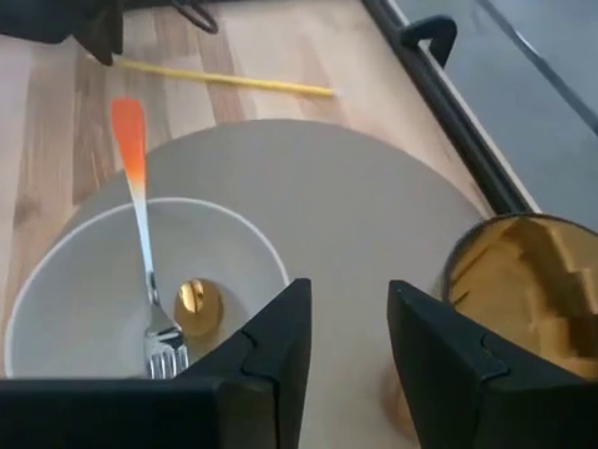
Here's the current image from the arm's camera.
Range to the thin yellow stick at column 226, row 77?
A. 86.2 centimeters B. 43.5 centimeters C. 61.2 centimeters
B. 43.5 centimeters
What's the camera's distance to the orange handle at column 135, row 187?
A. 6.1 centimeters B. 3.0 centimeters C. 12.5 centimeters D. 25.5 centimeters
D. 25.5 centimeters
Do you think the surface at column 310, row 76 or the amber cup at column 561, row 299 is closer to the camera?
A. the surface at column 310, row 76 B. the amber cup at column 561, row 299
B. the amber cup at column 561, row 299
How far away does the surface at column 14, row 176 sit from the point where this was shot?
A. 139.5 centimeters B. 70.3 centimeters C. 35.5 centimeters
C. 35.5 centimeters
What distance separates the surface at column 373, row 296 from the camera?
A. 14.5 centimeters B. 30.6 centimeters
B. 30.6 centimeters
